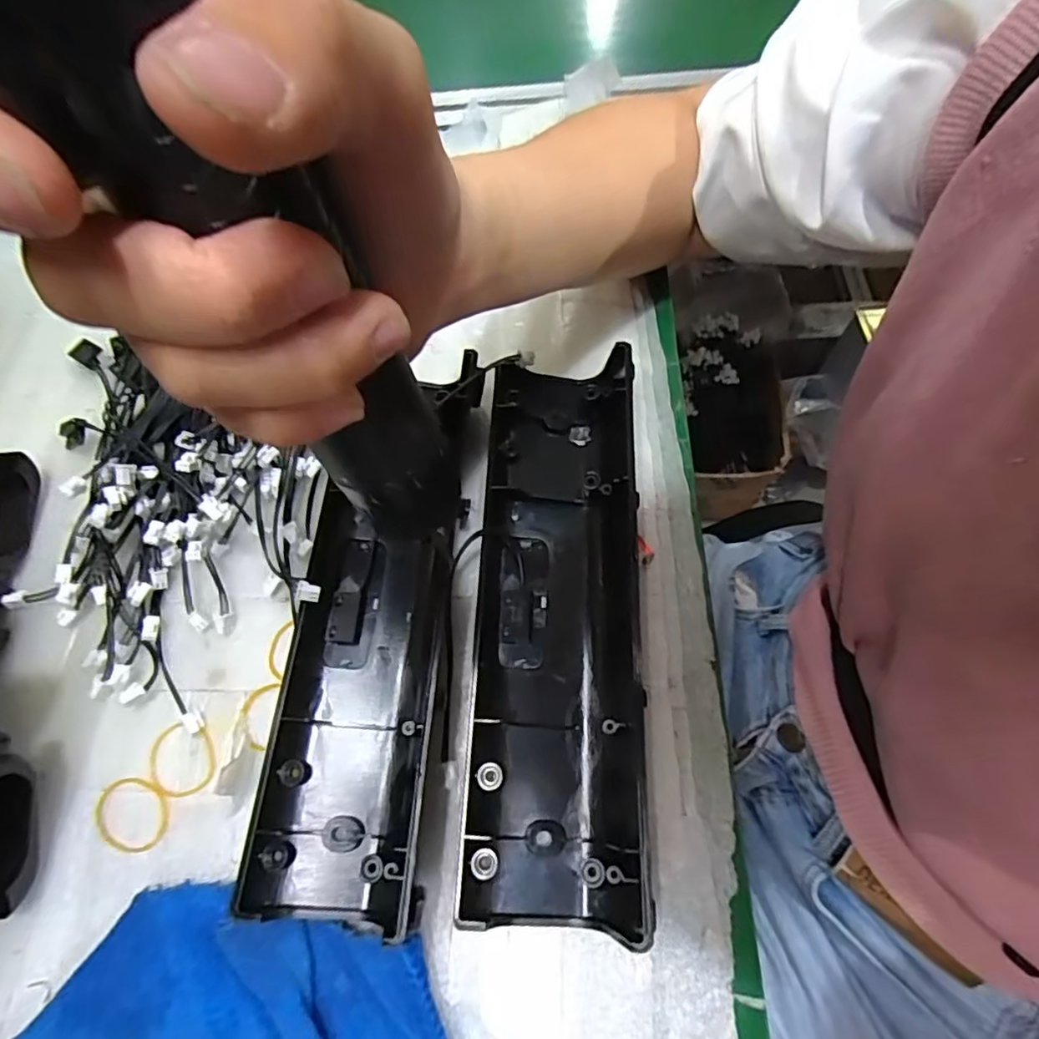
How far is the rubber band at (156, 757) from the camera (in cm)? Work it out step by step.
Endpoints: (178, 722), (178, 798)
True span ~ 3.3 cm
Apparent span = 798 - 722 = 76 px
Focal length ~ 590 px
Depth = focal length * true span / apparent span = 590 * 3.3 / 76 = 25.6 cm
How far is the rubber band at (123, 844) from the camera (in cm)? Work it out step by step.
Endpoints: (132, 777), (132, 854)
True span ~ 3.2 cm
Apparent span = 854 - 777 = 77 px
Depth = focal length * true span / apparent span = 590 * 3.2 / 77 = 24.5 cm
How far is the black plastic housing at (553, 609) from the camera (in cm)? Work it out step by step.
Endpoints: (622, 344), (622, 943)
True span ~ 27.0 cm
Apparent span = 943 - 344 = 599 px
Depth = focal length * true span / apparent span = 590 * 27.0 / 599 = 26.6 cm
